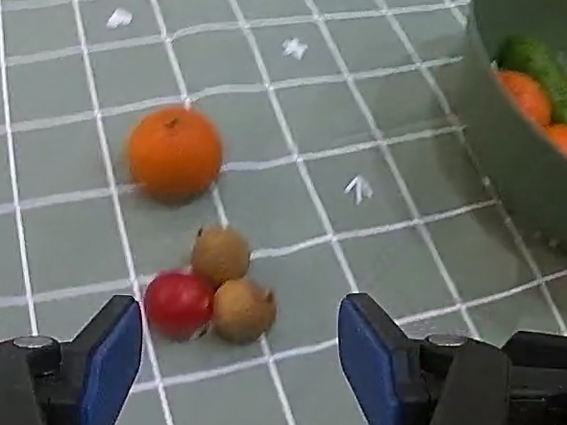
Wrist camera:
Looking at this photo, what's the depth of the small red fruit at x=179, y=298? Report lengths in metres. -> Close to 0.288 metres.
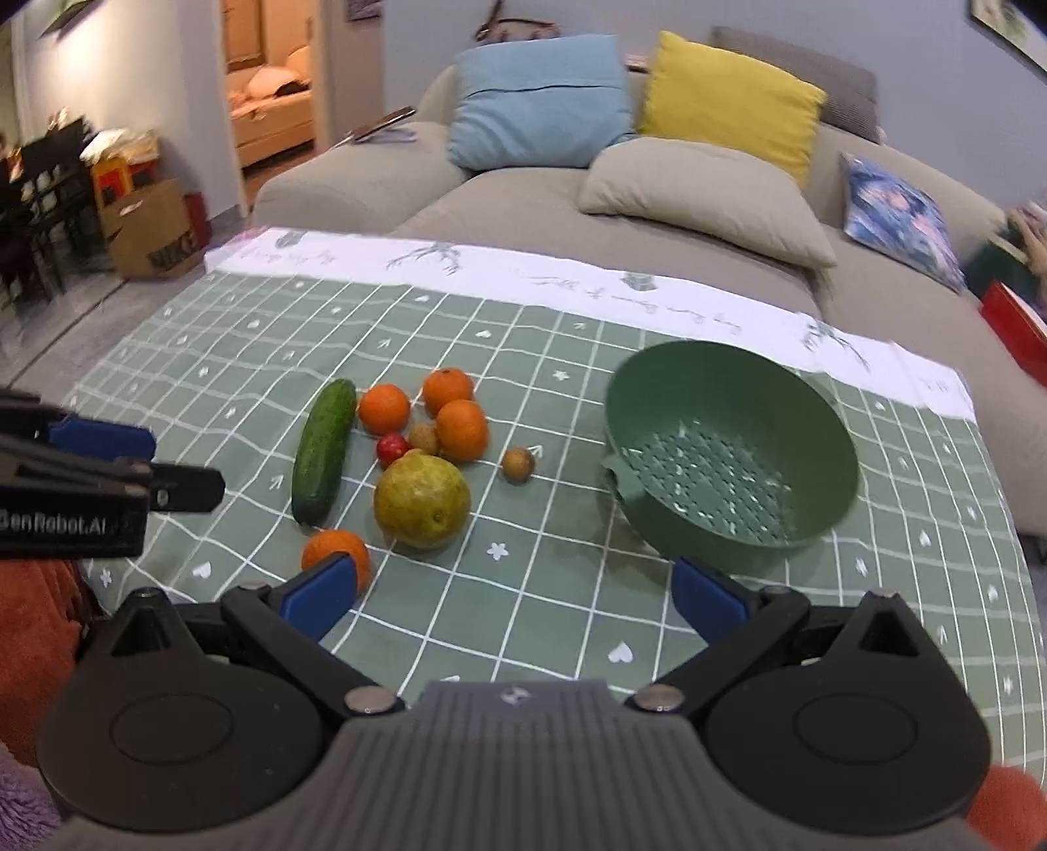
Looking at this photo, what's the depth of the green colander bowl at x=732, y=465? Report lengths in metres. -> Close to 0.395 metres.
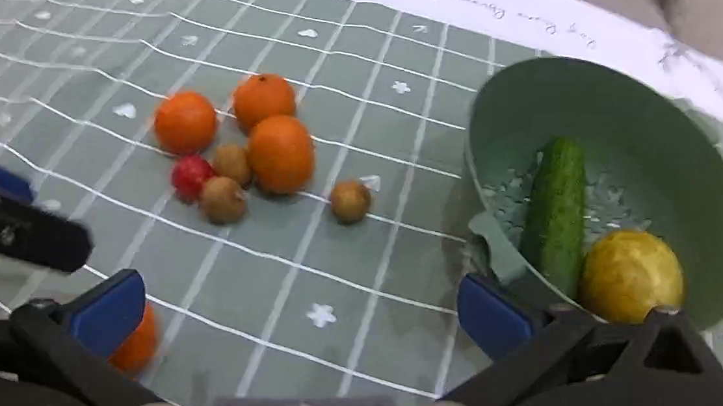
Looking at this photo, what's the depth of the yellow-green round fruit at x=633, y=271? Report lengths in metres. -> Close to 0.206 metres.
